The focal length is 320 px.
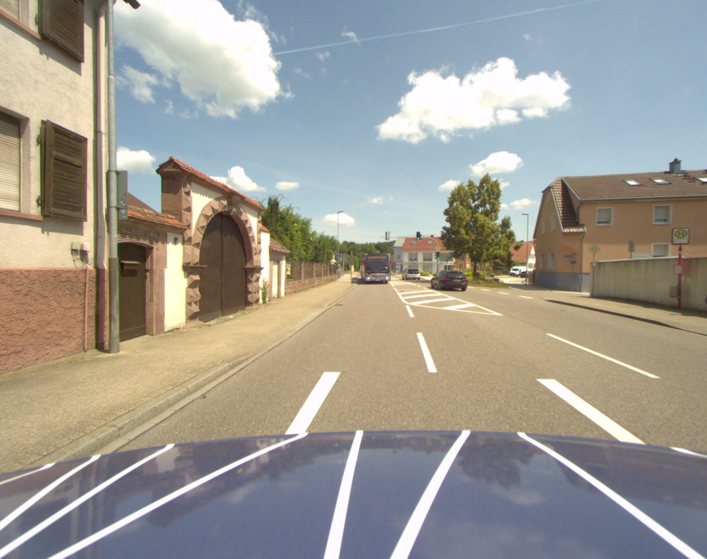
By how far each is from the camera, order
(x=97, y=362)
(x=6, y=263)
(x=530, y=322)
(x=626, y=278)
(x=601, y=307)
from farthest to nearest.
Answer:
(x=626, y=278)
(x=601, y=307)
(x=530, y=322)
(x=97, y=362)
(x=6, y=263)

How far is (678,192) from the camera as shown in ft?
73.3

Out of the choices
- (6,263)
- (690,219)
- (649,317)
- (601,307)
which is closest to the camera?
(6,263)

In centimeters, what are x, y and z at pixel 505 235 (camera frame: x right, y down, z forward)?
(1439, -419, 2954)

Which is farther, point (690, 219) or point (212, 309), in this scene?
point (690, 219)

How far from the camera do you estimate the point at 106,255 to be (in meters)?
5.24

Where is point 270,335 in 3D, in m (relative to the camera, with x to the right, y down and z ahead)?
(-2.10, 1.41, 8.06)

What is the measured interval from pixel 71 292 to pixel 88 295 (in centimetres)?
29

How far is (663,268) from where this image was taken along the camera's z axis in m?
12.7

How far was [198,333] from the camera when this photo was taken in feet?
28.0

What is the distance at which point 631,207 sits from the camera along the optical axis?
74.9 feet

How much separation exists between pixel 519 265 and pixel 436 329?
7484 centimetres

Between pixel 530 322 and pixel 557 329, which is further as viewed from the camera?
pixel 530 322

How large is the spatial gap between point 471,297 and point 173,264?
1471 cm

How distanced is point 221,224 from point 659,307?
1729cm

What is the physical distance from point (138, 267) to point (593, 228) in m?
28.5

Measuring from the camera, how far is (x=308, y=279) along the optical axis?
21263 mm

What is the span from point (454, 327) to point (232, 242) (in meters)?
8.06

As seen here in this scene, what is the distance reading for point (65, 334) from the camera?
5.11 metres

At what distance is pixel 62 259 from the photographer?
5.09m

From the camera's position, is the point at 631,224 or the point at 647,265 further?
the point at 631,224

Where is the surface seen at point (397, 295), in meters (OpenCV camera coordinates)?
(2.59, 0.94, 18.58)

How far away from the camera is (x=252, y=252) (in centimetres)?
1229
